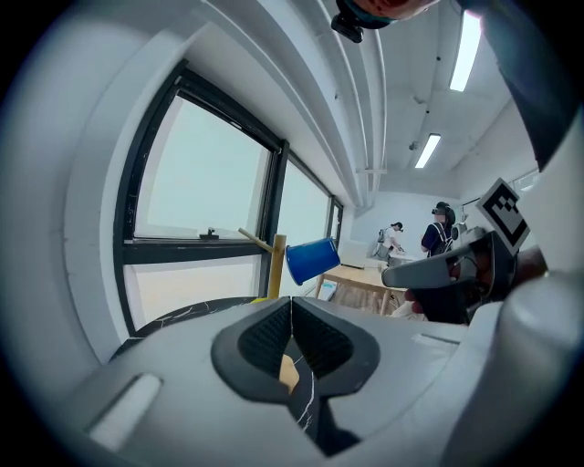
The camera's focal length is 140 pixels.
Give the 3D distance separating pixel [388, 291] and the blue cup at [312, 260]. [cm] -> 103.4
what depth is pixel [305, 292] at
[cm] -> 205.7
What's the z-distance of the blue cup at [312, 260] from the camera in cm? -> 20.3
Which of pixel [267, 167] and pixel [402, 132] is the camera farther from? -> pixel [402, 132]
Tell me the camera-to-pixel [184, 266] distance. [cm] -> 59.6
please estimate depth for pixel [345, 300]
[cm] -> 208.9
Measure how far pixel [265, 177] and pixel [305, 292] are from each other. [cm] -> 178.8
